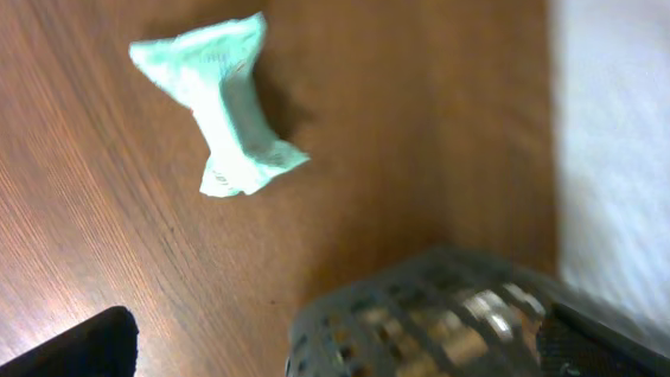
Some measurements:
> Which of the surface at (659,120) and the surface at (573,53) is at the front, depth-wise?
the surface at (659,120)
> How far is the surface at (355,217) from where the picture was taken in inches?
about 14.0in
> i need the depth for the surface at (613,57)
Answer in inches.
about 13.1in
